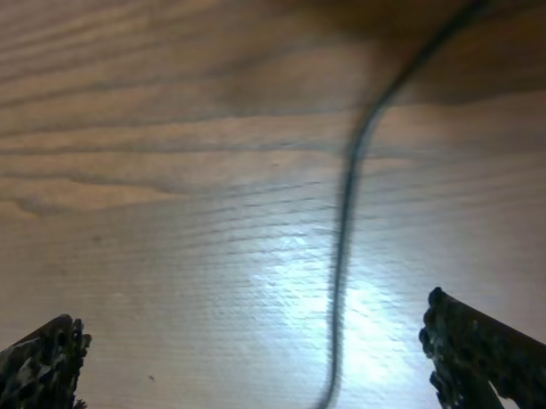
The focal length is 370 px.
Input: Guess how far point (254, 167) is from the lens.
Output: ~6.5 in
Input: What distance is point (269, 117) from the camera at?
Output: ~6.2 in
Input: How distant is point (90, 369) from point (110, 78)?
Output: ~7.3 in
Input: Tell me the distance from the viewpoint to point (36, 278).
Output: ~8.5 in
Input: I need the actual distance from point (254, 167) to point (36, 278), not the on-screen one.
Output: ~6.3 in
